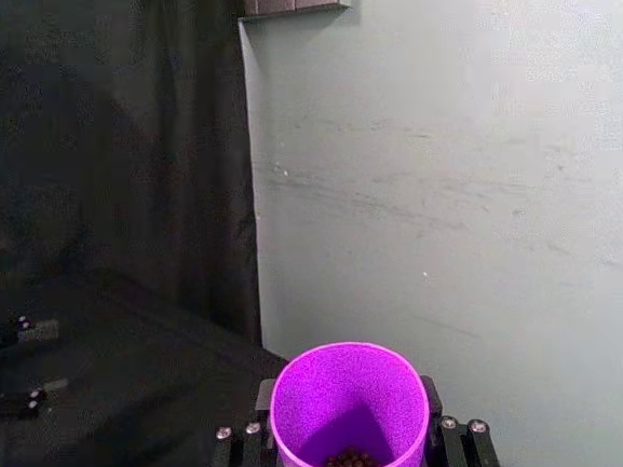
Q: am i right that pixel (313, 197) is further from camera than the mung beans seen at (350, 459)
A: yes
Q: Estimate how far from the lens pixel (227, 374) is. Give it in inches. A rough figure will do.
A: Somewhere near 22 inches.
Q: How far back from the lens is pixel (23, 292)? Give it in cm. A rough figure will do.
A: I'd estimate 76 centimeters.
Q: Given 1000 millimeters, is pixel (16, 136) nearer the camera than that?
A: yes
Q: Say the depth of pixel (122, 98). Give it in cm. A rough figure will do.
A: Pixel (122, 98) sits about 82 centimeters away.
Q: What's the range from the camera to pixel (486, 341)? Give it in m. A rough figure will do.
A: Pixel (486, 341) sits about 0.71 meters away.
